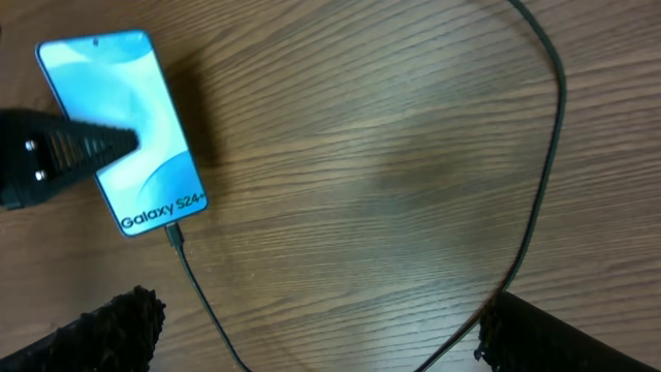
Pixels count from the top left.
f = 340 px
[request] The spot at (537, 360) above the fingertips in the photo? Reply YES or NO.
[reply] NO
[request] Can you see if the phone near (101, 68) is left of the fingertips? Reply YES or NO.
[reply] YES
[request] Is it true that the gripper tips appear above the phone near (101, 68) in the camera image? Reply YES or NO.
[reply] NO
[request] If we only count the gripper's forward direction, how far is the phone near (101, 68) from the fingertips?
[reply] 0.186 m
